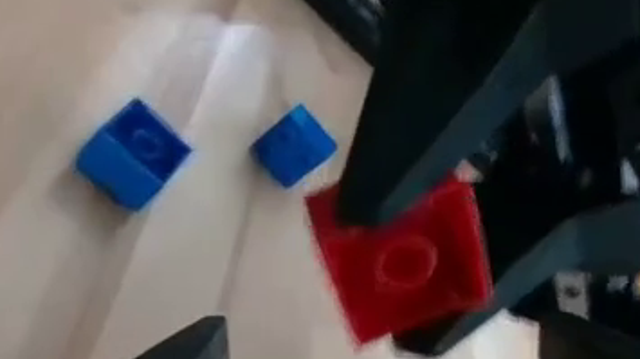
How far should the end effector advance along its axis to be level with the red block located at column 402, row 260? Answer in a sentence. The gripper's remaining advance to be level with the red block located at column 402, row 260 is 1.5 centimetres.
